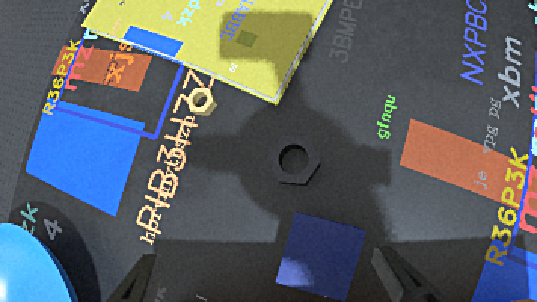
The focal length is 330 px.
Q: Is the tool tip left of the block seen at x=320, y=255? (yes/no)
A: yes
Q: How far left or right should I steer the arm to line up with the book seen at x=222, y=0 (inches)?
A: 0.7 in left
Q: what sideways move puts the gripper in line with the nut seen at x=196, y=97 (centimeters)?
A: 3.4 cm left
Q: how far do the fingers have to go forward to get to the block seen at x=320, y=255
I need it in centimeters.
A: 4.5 cm
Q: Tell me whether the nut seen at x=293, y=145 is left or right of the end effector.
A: right
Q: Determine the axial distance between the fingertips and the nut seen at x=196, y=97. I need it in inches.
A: 5.4 in
